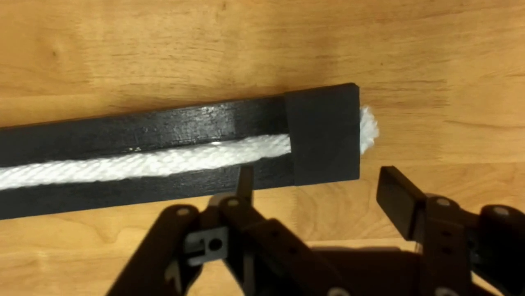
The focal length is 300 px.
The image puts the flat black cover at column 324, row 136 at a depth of 21.2 cm.
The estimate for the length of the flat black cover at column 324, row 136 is 6.9 cm.
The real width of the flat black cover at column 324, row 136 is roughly 4.8 cm.
